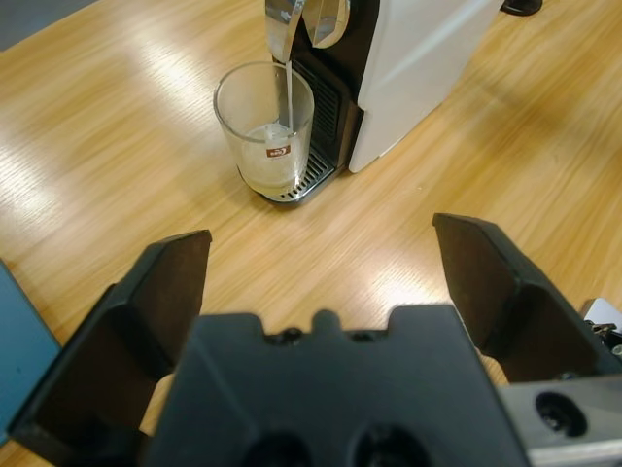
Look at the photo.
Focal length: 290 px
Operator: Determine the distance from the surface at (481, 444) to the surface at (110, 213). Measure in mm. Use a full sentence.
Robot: Between the surface at (481, 444) and the surface at (110, 213), the distance is 340 millimetres.
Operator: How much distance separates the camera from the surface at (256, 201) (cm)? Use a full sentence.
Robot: From the lens, the surface at (256, 201) is about 30.2 centimetres away.
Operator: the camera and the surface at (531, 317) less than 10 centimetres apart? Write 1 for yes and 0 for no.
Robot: 1
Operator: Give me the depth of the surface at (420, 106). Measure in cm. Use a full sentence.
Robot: From the lens, the surface at (420, 106) is about 30.7 centimetres away.
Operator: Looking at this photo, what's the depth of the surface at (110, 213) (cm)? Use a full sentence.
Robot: The camera sees the surface at (110, 213) at a depth of 28.4 centimetres.
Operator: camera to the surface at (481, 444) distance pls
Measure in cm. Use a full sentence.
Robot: Looking through the camera, the surface at (481, 444) is about 3.9 centimetres away.
